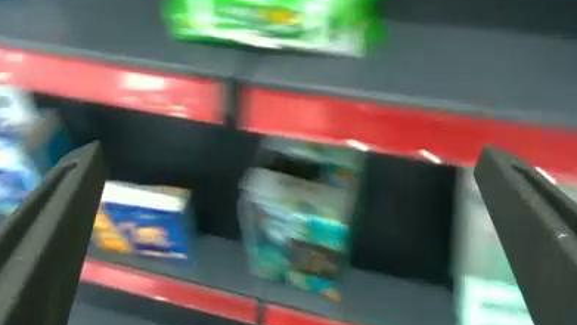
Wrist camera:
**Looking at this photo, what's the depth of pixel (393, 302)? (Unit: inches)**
about 28.0 in

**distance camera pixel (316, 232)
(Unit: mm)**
about 606 mm

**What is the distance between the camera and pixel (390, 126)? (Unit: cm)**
about 42.0 cm

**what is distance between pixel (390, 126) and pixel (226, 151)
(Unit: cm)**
about 43.8 cm

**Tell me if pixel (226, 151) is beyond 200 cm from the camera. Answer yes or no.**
no

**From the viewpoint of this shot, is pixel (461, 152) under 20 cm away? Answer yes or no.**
no

